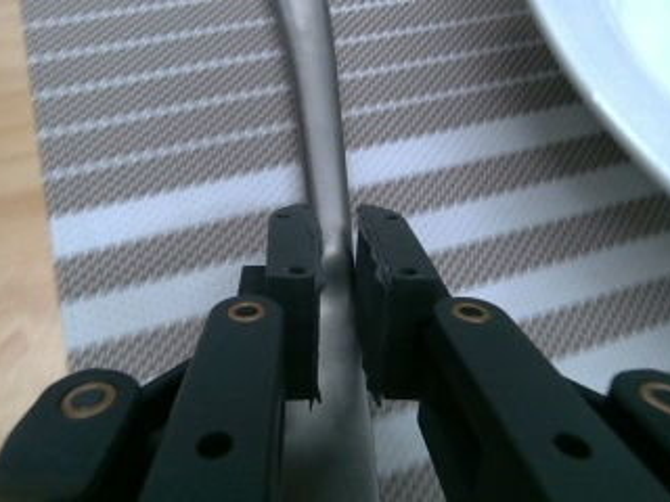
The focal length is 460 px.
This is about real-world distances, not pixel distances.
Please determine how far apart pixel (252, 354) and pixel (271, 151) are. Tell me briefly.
Roughly 7.4 cm in a straight line.

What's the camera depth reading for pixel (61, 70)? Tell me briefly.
About 12.3 cm from the camera.

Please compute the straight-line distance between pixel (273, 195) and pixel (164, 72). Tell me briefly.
Close to 5.0 cm.

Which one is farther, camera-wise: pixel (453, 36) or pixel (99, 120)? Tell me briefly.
Pixel (453, 36) is the farther one.

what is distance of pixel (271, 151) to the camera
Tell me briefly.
Pixel (271, 151) sits about 12.4 cm away.

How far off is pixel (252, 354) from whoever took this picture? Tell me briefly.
Depth: 6.3 cm.

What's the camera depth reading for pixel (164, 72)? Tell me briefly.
Roughly 12.8 cm.

